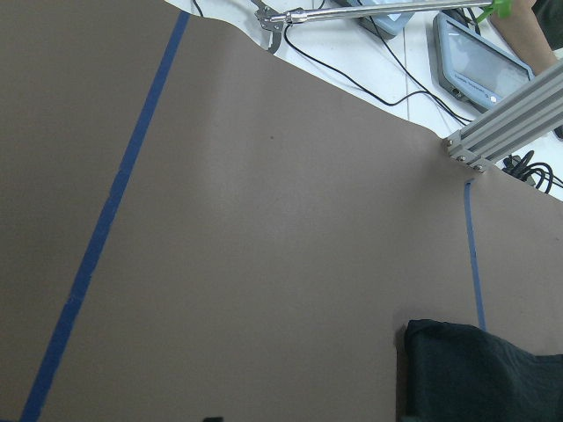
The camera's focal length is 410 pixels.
Query: What depth does the camera see the surface at (182, 118) at (meters)? Number only.
Result: 0.379
Query: is the surface at (37, 315) further away than 0.56 meters from cam
Answer yes or no.
Result: No.
Query: Tell me which of the surface at (524, 352) and the surface at (515, 61) is more distant from the lens.
Result: surface at (515, 61)
Query: Is the surface at (299, 27) more in the foreground than the surface at (120, 270)? Answer yes or no.
Result: No.
Query: Camera distance of the surface at (389, 72) (meters)? Number only.
Result: 0.758
Query: What distance separates the surface at (515, 61) from the surface at (37, 315) (meters)? Number only.
Result: 1.075
Query: What is the true 3D distance from the surface at (120, 270) to the surface at (299, 27) (meters)? Number only.
Result: 0.548
Query: I want to know how far the surface at (182, 118) is from the surface at (389, 72). Use meters. Number only.
Result: 0.509
